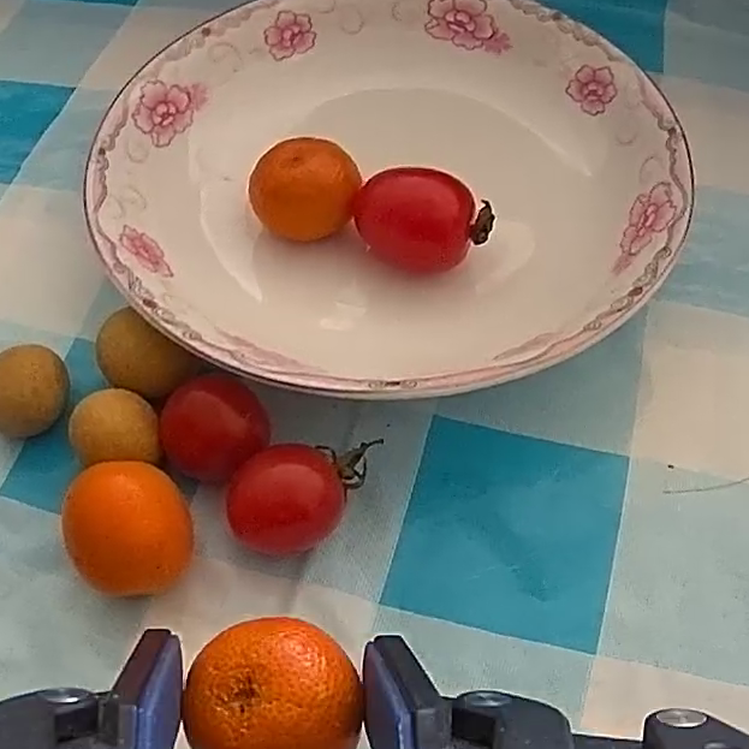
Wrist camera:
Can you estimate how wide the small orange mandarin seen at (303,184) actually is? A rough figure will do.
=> About 31 mm.
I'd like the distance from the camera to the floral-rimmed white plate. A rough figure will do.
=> About 293 mm.
